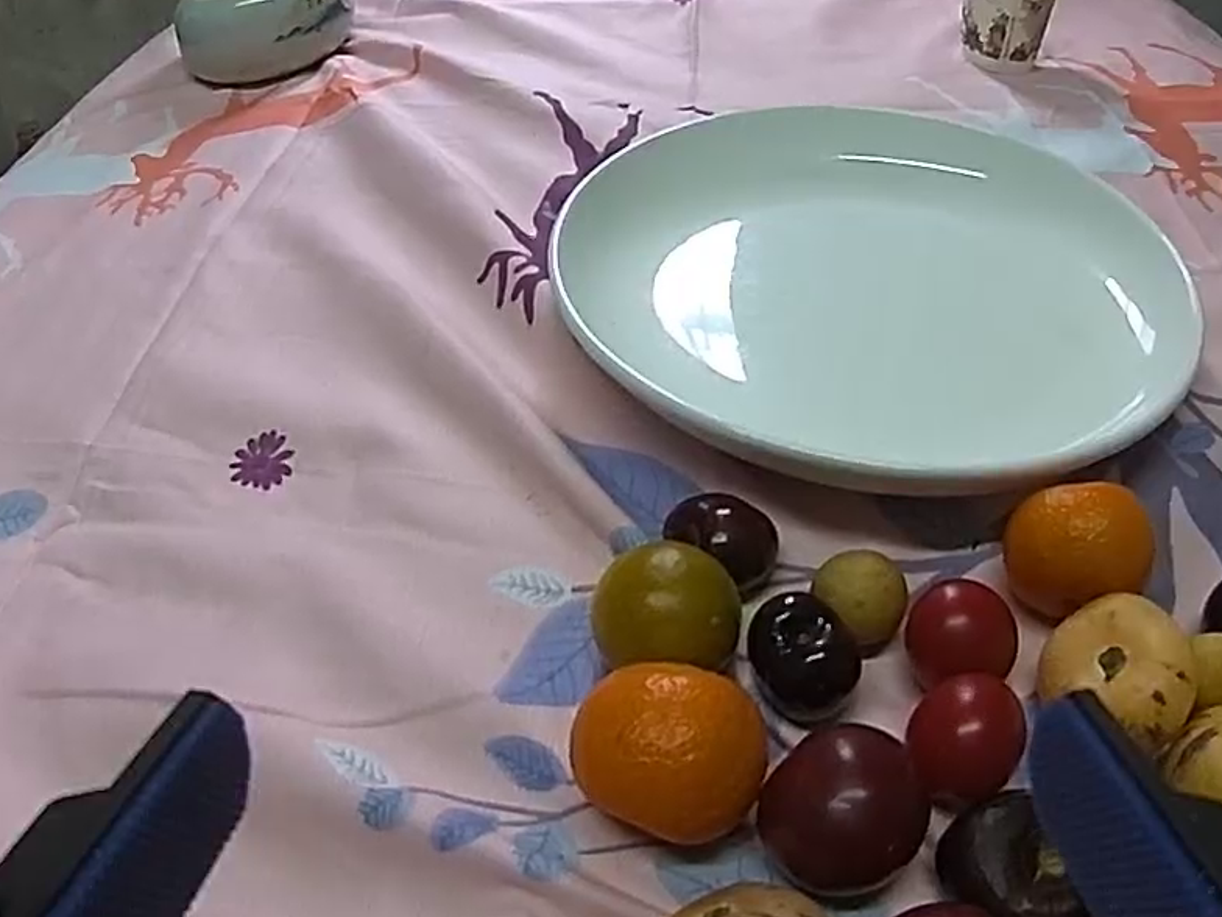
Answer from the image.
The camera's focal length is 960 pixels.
Q: Could a parallel gripper set to 9 cm close around the big orange near x=664, y=738?
a. Yes
b. No
A: a.
Q: Which of these is closer to the viewer: the big orange near x=664, y=738 or the white plate near x=881, y=301?
a. the big orange
b. the white plate
A: a.
Q: Compute the norm of the vector from the big orange near x=664, y=738 to the white plate near x=881, y=301.
a. 22.9 cm
b. 44.4 cm
A: a.
